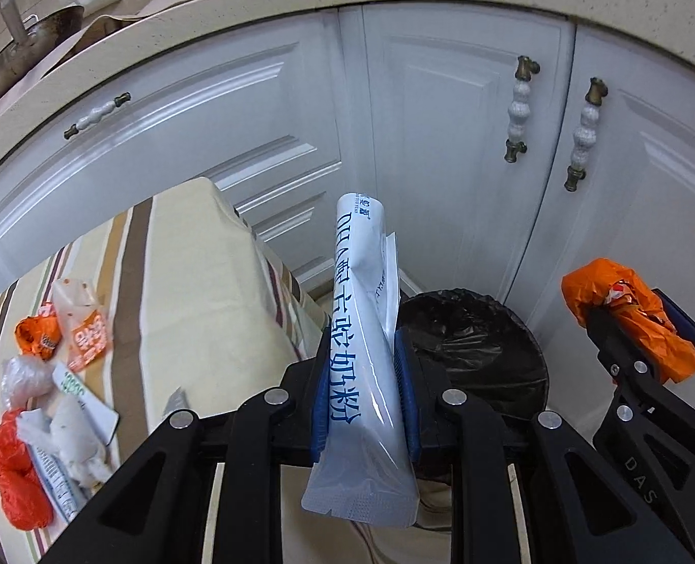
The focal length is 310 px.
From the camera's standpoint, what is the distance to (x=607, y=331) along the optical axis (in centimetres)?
10.6

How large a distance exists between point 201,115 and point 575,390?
0.741 metres

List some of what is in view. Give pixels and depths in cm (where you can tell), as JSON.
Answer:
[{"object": "orange bag", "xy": [620, 308], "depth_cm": 10.2}, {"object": "red bag", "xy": [16, 476]}, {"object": "bin", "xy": [473, 355], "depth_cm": 45.0}, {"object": "striped-cloth table", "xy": [184, 278], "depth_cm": 21.5}]

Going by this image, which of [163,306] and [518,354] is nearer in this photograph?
[163,306]

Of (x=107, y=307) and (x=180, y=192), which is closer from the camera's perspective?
(x=107, y=307)

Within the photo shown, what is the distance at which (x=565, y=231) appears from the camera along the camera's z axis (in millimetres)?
295

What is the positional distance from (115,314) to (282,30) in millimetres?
465

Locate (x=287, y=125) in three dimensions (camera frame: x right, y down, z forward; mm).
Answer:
(-110, -276, 504)

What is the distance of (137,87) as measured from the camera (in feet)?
1.025

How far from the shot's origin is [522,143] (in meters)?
0.276

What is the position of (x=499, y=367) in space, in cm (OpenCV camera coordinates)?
(22.4, 13.1, 41.9)

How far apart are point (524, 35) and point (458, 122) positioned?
0.518 ft

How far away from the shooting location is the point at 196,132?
420 mm

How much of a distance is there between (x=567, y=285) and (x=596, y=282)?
17 millimetres

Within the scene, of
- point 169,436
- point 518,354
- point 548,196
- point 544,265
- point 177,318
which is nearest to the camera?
point 169,436

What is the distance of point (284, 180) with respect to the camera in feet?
1.896

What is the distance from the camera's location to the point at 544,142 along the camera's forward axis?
25.6 cm

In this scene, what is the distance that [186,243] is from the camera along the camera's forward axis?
243 millimetres
